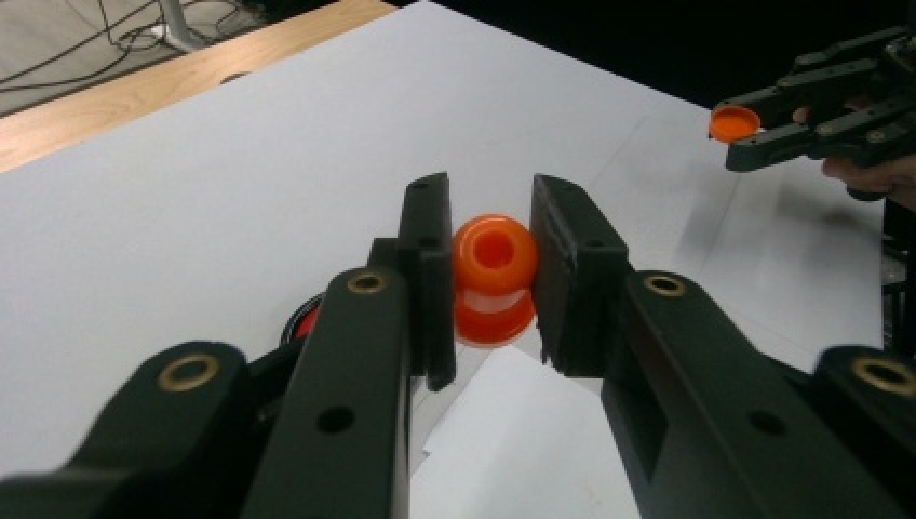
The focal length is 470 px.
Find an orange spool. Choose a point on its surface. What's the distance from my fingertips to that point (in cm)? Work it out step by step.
Where the fingertips would meet: at (478, 239), depth ≈ 10.8 cm
Orange spool: at (493, 247), depth ≈ 10.3 cm
Forward = object depth - fingertip depth = 10.3 - 10.8 = -0.5 cm
Right of the fingertips ≈ 0.3 cm
Down from the fingertips ≈ 0.2 cm
Total distance = √(forward² + right² + down²) = √((-0.5)² + 0.3² + 0.2²) = 0.6 cm
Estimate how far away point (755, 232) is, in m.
0.34
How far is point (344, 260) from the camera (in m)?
0.28
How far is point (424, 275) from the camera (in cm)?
7.9
